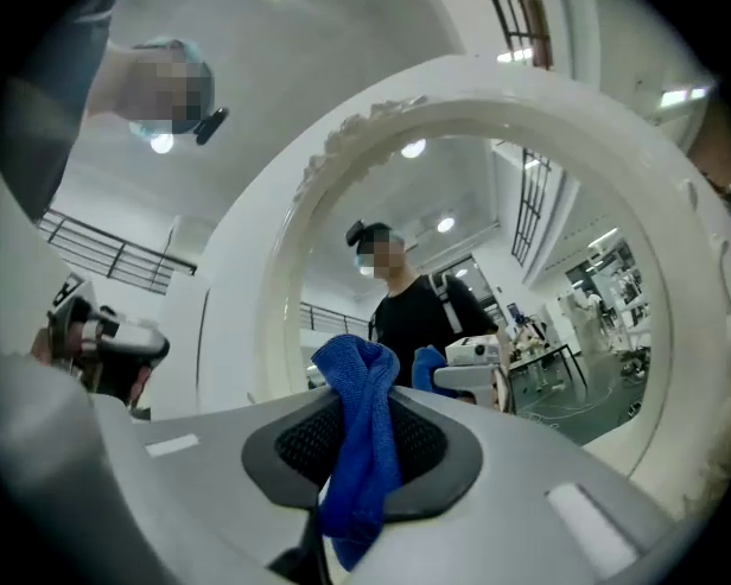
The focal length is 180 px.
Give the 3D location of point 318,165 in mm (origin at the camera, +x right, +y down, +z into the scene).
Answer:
(-94, -255, 310)

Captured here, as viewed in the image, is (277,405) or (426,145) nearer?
(277,405)

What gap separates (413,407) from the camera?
0.076 meters

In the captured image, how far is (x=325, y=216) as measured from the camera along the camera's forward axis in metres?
0.358

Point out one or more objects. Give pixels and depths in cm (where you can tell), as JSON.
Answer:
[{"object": "mirror", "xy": [495, 284]}, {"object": "cloth", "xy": [362, 431], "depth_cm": 7.9}]

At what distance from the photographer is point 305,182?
322 mm

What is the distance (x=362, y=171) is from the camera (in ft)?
1.100

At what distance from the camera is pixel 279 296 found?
0.295 meters

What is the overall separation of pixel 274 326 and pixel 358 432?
240 mm

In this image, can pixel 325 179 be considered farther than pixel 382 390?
Yes

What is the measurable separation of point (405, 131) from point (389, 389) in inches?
15.14

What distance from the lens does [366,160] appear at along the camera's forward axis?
317 mm

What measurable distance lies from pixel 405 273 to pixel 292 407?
644 mm

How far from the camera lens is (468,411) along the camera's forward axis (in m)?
0.065

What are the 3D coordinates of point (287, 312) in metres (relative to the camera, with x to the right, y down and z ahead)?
(-0.136, 0.035, 0.298)

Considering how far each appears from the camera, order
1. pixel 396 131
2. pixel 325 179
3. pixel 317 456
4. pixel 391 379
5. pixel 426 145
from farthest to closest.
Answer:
pixel 426 145 → pixel 325 179 → pixel 396 131 → pixel 391 379 → pixel 317 456

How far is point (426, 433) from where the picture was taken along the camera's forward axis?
6.3 cm

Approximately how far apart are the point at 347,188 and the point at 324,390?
1.255ft
